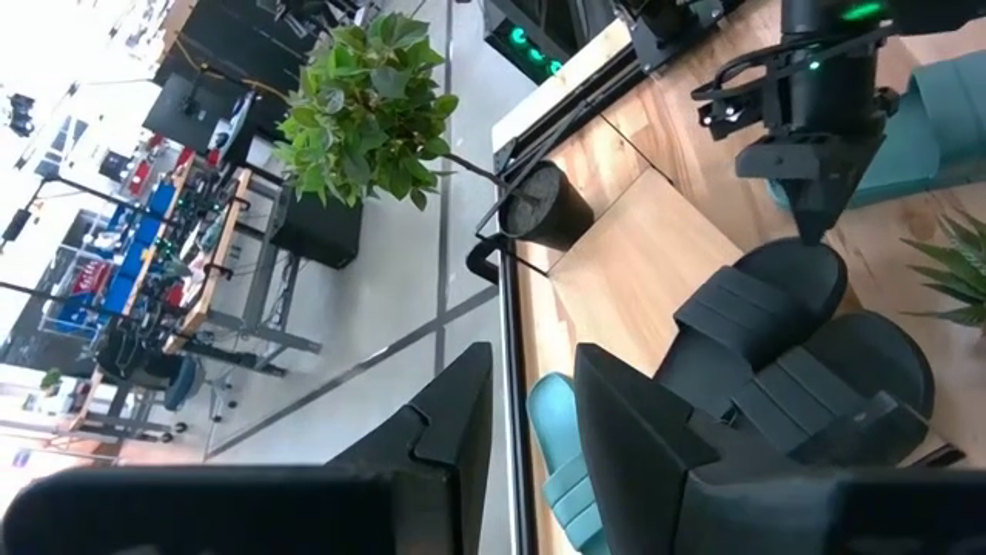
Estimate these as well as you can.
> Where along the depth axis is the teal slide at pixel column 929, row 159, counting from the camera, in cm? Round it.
41cm
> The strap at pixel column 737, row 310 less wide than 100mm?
yep
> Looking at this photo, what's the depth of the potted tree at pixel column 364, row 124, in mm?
484mm
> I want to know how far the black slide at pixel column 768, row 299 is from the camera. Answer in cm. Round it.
40cm
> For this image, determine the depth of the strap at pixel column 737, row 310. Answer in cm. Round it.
41cm
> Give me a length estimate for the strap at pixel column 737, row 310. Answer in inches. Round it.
4in
